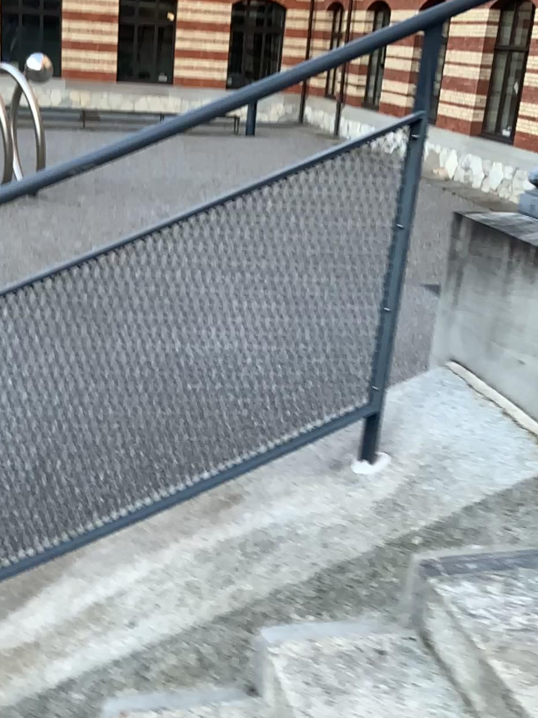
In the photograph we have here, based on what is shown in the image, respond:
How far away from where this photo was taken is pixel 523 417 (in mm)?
2165

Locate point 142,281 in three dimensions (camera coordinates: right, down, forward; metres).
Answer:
(-0.26, -0.16, 1.92)

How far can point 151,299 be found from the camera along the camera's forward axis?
6.34 feet

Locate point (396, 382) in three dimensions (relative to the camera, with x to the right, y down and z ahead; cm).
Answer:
(33, 6, 242)

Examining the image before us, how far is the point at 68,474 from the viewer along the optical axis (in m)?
2.01

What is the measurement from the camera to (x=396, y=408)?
2.31 m

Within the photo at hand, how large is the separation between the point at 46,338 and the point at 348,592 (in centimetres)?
81

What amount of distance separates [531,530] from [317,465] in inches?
21.3

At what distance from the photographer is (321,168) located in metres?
1.92

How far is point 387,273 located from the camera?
2.05 m

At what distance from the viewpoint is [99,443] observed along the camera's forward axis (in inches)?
79.1

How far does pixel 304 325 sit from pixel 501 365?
1.80ft

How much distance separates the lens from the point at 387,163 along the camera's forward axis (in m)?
1.95

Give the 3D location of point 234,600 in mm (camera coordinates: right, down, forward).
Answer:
(-72, 503, 1960)

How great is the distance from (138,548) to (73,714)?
426 mm

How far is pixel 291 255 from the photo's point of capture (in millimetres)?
1978
